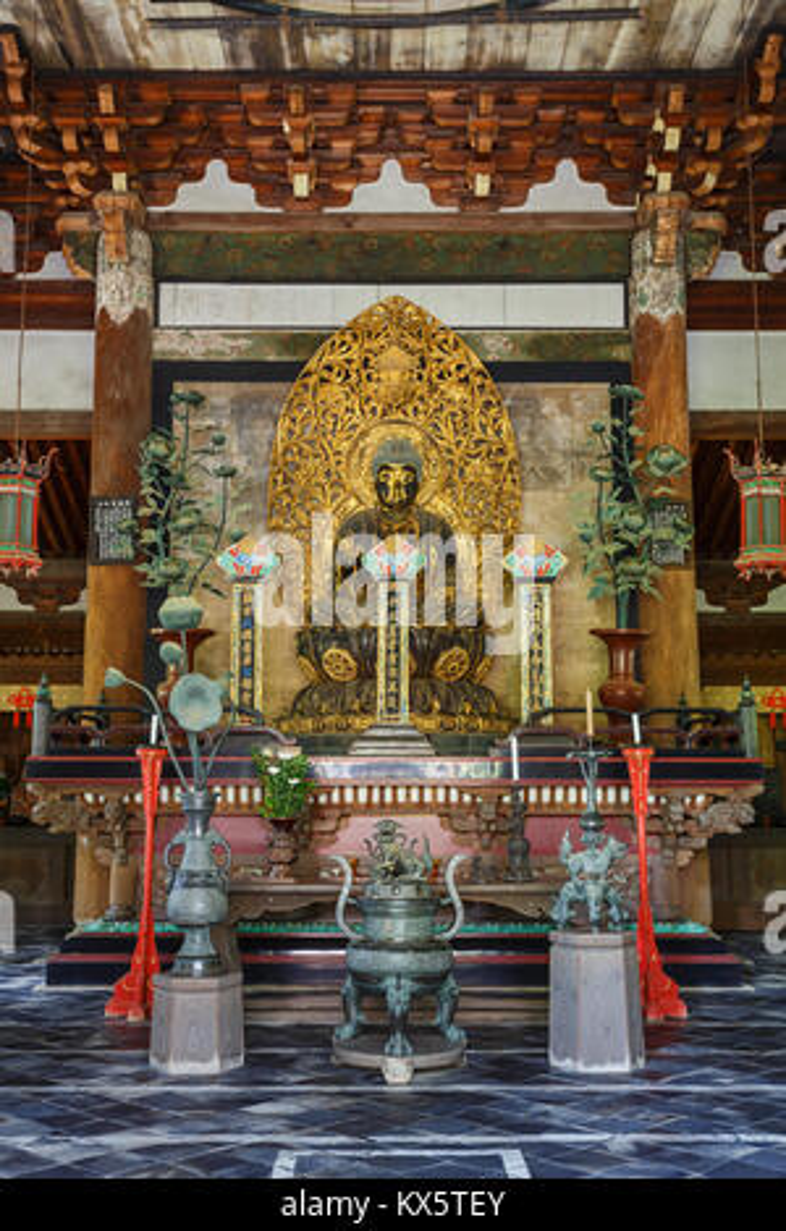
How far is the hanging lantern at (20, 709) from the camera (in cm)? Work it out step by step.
Edge pixels: (17, 686), (17, 725)
Real size ≈ 34.2 cm
Size in the image = 725 − 686 = 39 px
Focal length ≈ 1300 px
Distance from the camera = focal length × real size ÷ size in the image = 1300 × 34.2 ÷ 39 = 1140.0 cm
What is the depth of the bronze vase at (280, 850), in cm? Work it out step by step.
Edge pixels: (282, 818), (282, 881)
Real size ≈ 26.1 cm
Size in the image = 881 − 818 = 63 px
Distance from the camera = focal length × real size ÷ size in the image = 1300 × 26.1 ÷ 63 = 538.6 cm
